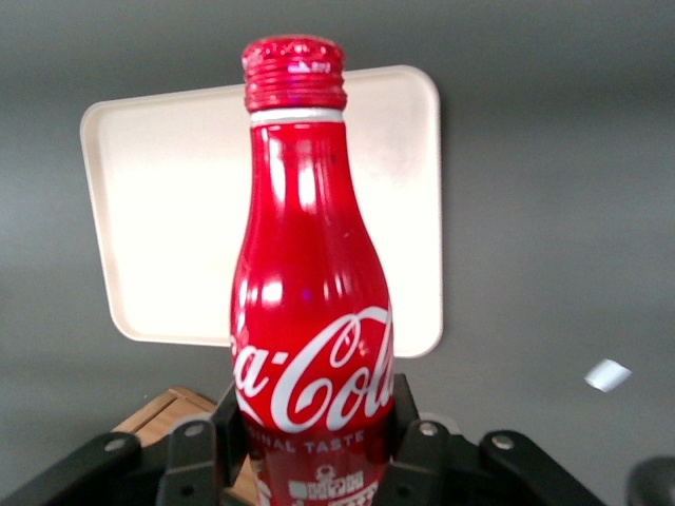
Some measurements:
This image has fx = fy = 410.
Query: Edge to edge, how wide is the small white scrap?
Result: 0.030 meters
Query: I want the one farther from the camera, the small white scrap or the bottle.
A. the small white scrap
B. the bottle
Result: A.
